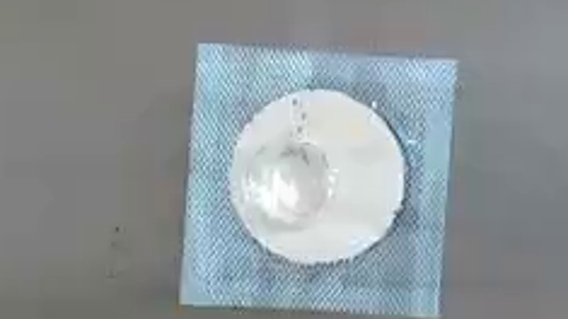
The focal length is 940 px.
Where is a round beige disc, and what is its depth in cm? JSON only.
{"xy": [320, 160], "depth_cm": 44.2}
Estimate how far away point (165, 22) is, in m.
0.571
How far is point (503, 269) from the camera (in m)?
0.576
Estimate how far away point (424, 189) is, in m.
0.453
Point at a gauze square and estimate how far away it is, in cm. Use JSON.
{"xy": [228, 271], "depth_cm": 45.6}
